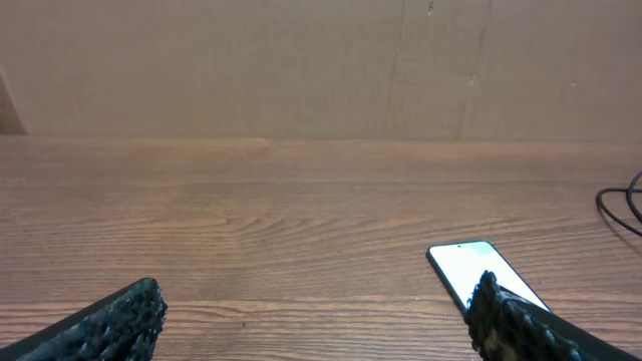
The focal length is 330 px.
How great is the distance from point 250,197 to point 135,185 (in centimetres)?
17.1

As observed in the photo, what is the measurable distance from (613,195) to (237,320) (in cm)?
55.0

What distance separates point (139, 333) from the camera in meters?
0.084

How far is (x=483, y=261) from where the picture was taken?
0.338m

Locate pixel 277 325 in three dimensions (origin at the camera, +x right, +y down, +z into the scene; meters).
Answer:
(-0.038, 0.123, 0.276)

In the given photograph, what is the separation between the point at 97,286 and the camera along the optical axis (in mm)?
306

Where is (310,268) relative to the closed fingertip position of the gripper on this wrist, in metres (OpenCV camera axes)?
(-0.011, 0.056, 0.240)

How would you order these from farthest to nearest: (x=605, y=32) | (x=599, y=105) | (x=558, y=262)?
(x=599, y=105) → (x=605, y=32) → (x=558, y=262)

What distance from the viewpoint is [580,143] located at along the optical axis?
644 millimetres

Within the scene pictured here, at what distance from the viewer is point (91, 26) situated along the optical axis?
0.522 metres

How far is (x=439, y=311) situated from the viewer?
29.3 centimetres

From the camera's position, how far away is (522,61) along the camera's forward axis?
0.578 m

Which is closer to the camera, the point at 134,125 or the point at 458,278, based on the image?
the point at 458,278

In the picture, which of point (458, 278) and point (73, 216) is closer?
point (458, 278)

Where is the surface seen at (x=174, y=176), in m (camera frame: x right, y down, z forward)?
(-0.222, -0.006, 0.487)

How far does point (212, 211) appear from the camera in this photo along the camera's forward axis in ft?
1.365

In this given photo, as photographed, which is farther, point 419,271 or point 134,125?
point 134,125

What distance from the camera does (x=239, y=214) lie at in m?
0.411

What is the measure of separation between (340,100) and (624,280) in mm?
458

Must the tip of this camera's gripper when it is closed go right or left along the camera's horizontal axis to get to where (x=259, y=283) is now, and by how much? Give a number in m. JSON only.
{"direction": "left", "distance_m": 0.060}

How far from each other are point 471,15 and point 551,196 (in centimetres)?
31.7

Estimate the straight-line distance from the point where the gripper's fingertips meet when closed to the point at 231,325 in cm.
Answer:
21.4

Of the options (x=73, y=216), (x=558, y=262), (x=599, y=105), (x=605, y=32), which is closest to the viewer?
(x=558, y=262)

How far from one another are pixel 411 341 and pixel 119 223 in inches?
13.78

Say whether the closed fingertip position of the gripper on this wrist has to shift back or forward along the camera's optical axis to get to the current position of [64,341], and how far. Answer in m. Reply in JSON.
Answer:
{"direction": "back", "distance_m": 0.034}

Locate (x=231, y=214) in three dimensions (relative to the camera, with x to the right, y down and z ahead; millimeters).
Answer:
(-114, 41, 411)

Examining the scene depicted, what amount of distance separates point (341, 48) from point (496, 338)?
54.1 cm
